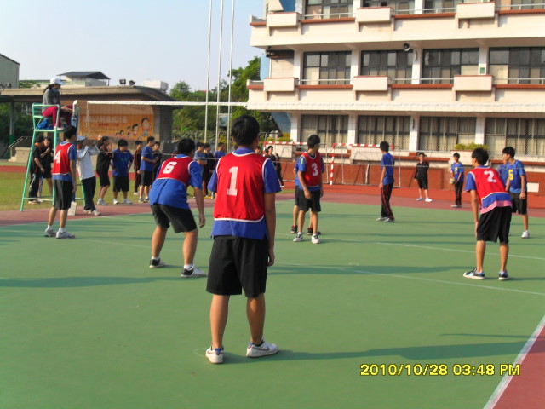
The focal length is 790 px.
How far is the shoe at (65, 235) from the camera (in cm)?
1210.0
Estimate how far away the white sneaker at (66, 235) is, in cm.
1210.0
